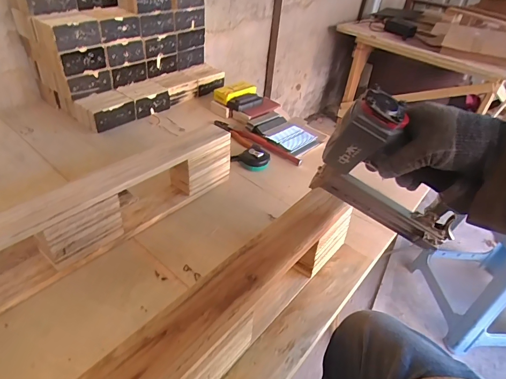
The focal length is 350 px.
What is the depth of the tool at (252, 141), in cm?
89.7
